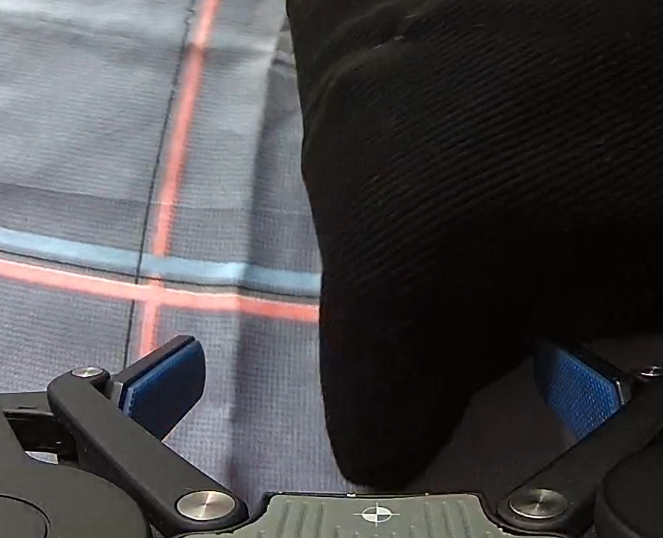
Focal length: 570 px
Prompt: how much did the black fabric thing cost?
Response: can't tell from the photo

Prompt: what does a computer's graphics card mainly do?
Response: it mainly handles drawing the images that show up on the screen.

Prompt: Identify the one closer to the camera: the point at (65,290) or the point at (186,79).
Response: The point at (65,290).

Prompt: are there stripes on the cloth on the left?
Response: yes, the cloth has coloured stripes crossing it.

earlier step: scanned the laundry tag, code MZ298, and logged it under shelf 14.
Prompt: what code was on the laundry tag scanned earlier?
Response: the laundry tag's code was MZ298.

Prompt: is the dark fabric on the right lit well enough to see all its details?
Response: no, its lower part is so dark that most of the detail gets lost.

Prompt: Less than 5 cm from the camera: is that where the point at (163,405) is? (Y/N)
Response: N.

